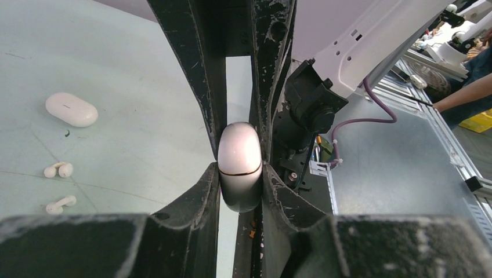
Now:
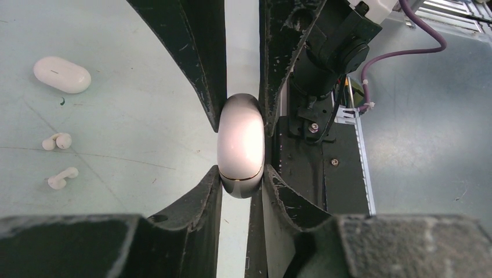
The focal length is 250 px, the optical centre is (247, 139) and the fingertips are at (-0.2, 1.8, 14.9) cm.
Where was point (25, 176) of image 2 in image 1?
[21, 201]
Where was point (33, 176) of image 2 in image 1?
[30, 201]
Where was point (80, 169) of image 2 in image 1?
[78, 198]
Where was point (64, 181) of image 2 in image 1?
[61, 208]
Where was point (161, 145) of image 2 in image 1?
[157, 181]
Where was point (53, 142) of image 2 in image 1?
[55, 170]
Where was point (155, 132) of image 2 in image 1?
[152, 169]
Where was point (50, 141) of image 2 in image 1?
[52, 169]
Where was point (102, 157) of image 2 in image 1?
[100, 188]
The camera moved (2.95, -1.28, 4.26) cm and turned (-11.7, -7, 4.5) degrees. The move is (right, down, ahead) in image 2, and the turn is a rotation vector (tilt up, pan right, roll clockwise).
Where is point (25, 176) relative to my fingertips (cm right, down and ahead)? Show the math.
In image 1: (21, 201)
Lens distortion: small
With the camera's turn undone = (21, 201) rotated by (11.7, 7, -4.5) degrees = (80, 160)
Disparity in x = 80 - 25 = 55 px
Pixels from centre = 80 - 247 = -167 px
Depth = (focal length · move right - pixels from centre · move ahead) / disparity = (250 · 2.95 - (-167) · 4.26) / 55 = (737.5 - (-711.42)) / 55 = 1448.92 / 55 = 26.3 cm
Right of the camera ≈ -23.7 cm
Down from the camera ≈ 3.9 cm
From the fingertips = (right, down, depth) - fingertips = (-23.7, 3.9, 26.3) - (-0.2, 1.8, 14.9) = (-23.5, 2.1, 11.4) cm
Between the fingers? no
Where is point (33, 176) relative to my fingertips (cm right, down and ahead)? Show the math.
In image 1: (30, 201)
Lens distortion: small
With the camera's turn undone = (30, 201) rotated by (11.7, 7, -4.5) degrees = (87, 159)
Disparity in x = 87 - 33 = 54 px
Pixels from centre = 87 - 247 = -160 px
Depth = (focal length · move right - pixels from centre · move ahead) / disparity = (250 · 2.95 - (-160) · 4.26) / 54 = (737.5 - (-681.6)) / 54 = 1419.1 / 54 = 26.3 cm
Right of the camera ≈ -22.8 cm
Down from the camera ≈ 3.9 cm
From the fingertips = (right, down, depth) - fingertips = (-22.8, 3.9, 26.3) - (-0.2, 1.8, 14.9) = (-22.6, 2.1, 11.4) cm
Between the fingers? no
